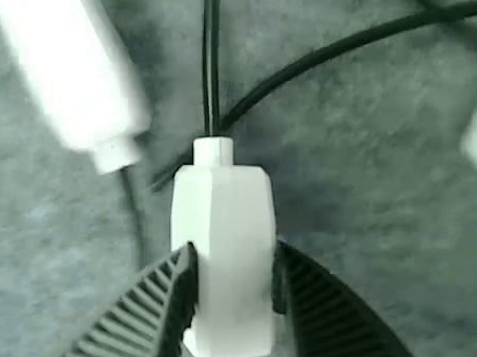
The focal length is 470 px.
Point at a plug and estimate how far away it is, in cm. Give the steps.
Location: (84, 84)
Opposite edges: (26, 81), (118, 35)
Size in the image = √((118 - 26)² + (81 - 35)²) = 103 px
Physical size ≈ 2.4 cm
Depth = focal length · physical size / size in the image = 470 · 2.4 / 103 = 11.0 cm
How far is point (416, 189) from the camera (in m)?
0.136
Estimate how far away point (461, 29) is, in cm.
13.0
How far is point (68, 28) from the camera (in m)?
0.111
